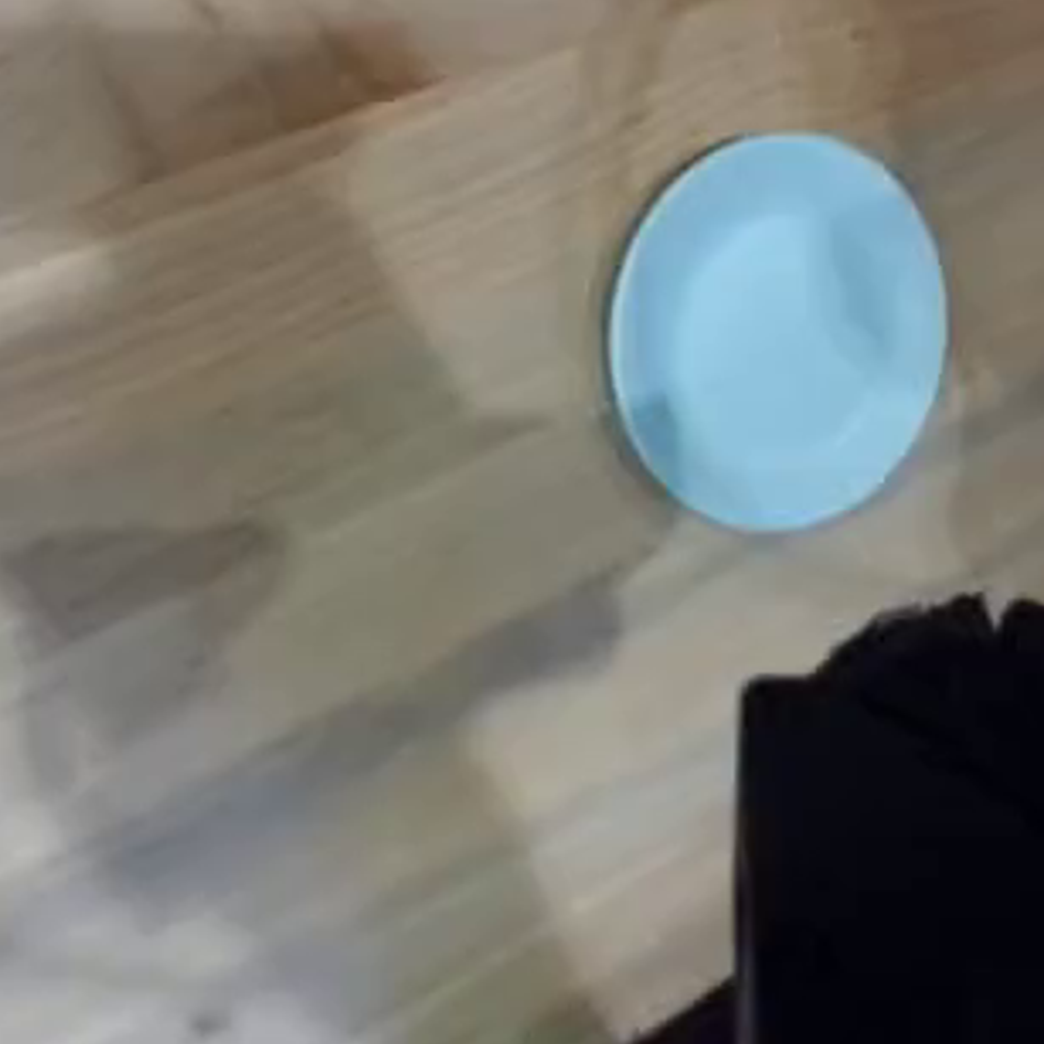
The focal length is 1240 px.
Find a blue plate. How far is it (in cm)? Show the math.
Location: (777, 317)
Edges: (777, 137), (777, 528)
Apparent span = 528 - 137 = 391 px
Real span ≈ 11.4 cm
Depth = focal length * real span / apparent span = 1240 * 11.4 / 391 = 36.2 cm
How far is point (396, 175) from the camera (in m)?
0.310
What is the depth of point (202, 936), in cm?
32.4
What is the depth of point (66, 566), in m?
0.291
